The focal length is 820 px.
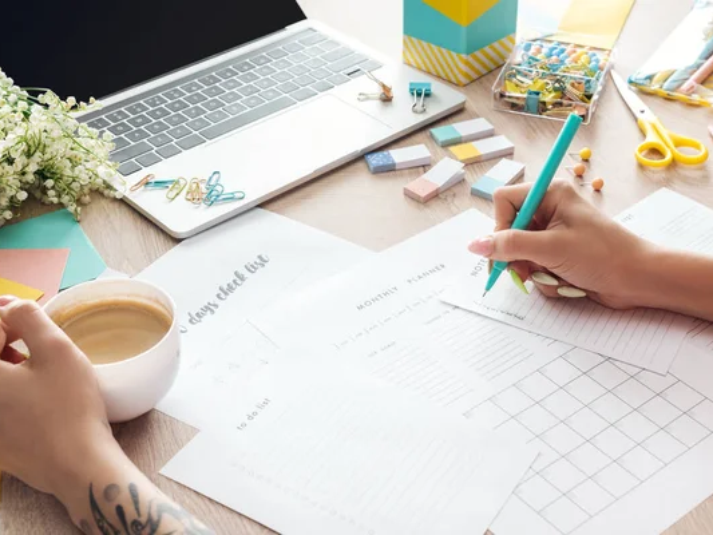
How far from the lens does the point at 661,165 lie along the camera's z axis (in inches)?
38.0

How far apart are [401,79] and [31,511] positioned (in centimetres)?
74

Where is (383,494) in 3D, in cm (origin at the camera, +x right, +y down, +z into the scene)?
(2, 17, 62)

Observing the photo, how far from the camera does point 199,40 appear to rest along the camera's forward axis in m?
1.15

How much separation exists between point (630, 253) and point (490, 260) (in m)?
0.13

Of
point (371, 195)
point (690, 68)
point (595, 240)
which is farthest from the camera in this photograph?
point (690, 68)

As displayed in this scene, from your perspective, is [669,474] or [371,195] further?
[371,195]

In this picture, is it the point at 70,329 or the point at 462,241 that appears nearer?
the point at 70,329

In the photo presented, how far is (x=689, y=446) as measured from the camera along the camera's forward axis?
65 cm

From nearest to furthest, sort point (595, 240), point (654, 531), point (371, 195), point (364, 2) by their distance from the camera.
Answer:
point (654, 531)
point (595, 240)
point (371, 195)
point (364, 2)

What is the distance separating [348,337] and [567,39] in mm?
644

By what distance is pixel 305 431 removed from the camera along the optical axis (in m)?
0.67

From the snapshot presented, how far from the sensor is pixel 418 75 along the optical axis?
114 cm

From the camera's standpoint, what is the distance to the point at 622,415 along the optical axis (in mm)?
676

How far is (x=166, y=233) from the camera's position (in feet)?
2.98

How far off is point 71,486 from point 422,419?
10.8 inches

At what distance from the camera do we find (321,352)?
0.74m

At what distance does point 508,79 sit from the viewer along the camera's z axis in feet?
3.58

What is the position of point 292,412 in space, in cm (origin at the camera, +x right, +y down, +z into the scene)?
(-5, 12, 69)

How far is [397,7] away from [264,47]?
26 centimetres

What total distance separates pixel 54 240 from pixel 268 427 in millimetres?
384

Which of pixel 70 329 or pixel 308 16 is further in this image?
pixel 308 16

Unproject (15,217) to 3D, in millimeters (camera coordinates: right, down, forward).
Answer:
(-390, -57, 947)
